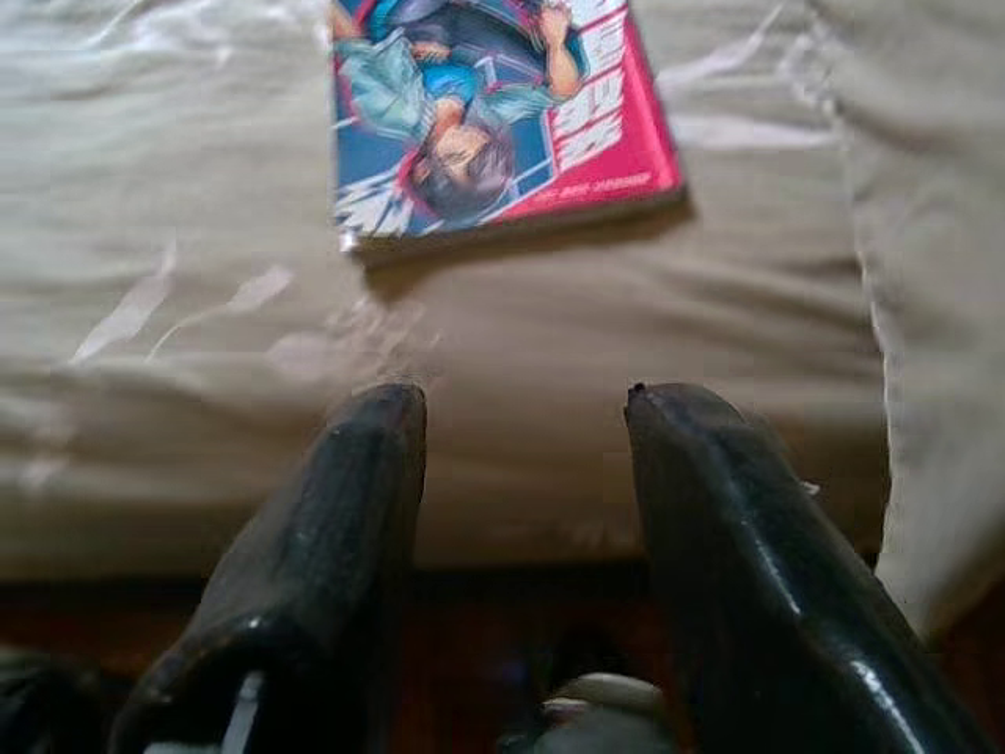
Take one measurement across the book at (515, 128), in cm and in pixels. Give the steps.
Physical span ≈ 14.0 cm
Edges: (333, 132), (666, 126)
Span in the image = √((666 - 333)² + (132 - 126)²) = 333 px
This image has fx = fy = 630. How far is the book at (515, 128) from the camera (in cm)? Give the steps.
Distance from the camera = focal length · physical span / span in the image = 630 · 14.0 / 333 = 26.5 cm
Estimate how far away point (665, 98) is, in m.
0.246
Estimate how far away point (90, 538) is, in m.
0.276
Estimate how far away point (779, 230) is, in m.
0.220
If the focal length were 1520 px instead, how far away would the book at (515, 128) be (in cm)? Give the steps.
Distance from the camera = focal length · physical span / span in the image = 1520 · 14.0 / 333 = 63.9 cm
